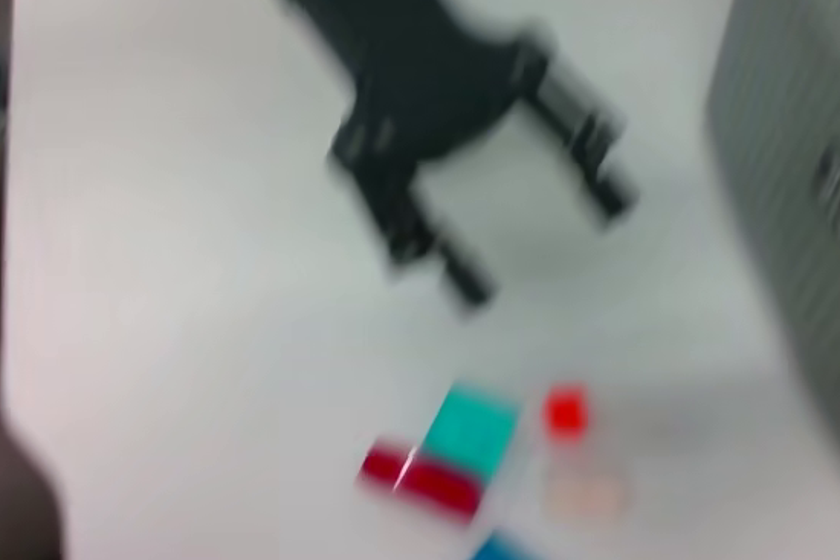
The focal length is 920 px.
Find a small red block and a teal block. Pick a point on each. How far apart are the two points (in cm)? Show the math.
Small red block: pixel (568, 418), depth ≈ 39.4 cm
Teal block: pixel (472, 428), depth ≈ 38.4 cm
Offset in the image plane ≈ 4.1 cm
Depth offset = 39.4 − 38.4 = 1.0 cm
Straight-line distance = √(offset in the image plane² + depth offset²) = √(4.1² + 1.0²) = 4.2 cm
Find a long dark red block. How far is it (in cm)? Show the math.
Pixel: (402, 469)
Edge pixels: (369, 454), (478, 506)
Size in the image = √((478 − 369)² + (506 − 454)²) = 121 px
Physical size ≈ 5.0 cm
Distance = focal length × physical size / size in the image = 920 × 5.0 / 121 = 38.0 cm
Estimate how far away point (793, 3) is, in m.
0.334
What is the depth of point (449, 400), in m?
0.391
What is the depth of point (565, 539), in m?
0.367
